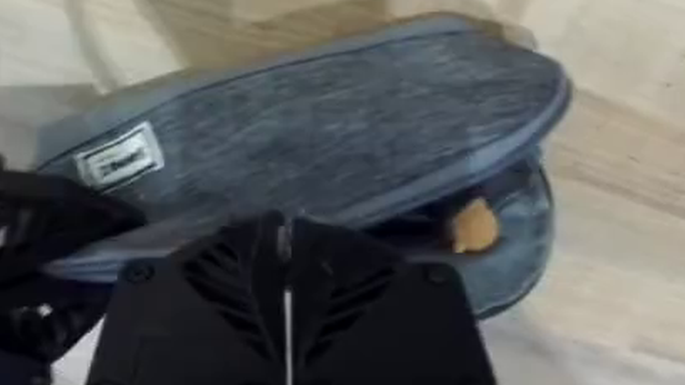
**is pixel <623, 164> behind the bag at <345, 118> depth-wise
(yes/no)**
yes

**is pixel <146, 133> behind pixel <546, 30> depth-wise
(yes/no)**
no

**is pixel <138, 241> behind pixel <637, 265> depth-wise
(yes/no)**
no

**Let me know the depth of pixel <397, 107>. (Unit: inches)**
8.9 inches

**need distance the bag at <345, 118> to pixel <623, 164>
(Unit: inches)**
6.9 inches

**From this vantage point, how far off is pixel <79, 203>? (Unit: inches)**
8.7 inches

